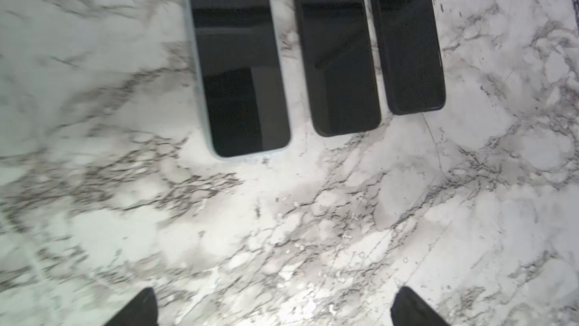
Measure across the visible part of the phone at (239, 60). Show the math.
Real span ≈ 7.1 cm
Endpoints: (197, 67), (278, 54)
Span in pixels = √((278 - 197)² + (67 - 54)²) = 82 px
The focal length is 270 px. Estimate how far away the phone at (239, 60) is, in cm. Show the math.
Distance from the camera = focal length · real span / span in pixels = 270 · 7.1 / 82 = 23.4 cm
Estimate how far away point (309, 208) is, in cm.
24.6
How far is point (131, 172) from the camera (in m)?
0.202
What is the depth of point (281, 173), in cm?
24.1
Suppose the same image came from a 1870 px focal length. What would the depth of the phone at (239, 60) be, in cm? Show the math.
Distance from the camera = focal length · real span / span in pixels = 1870 · 7.1 / 82 = 161.9 cm
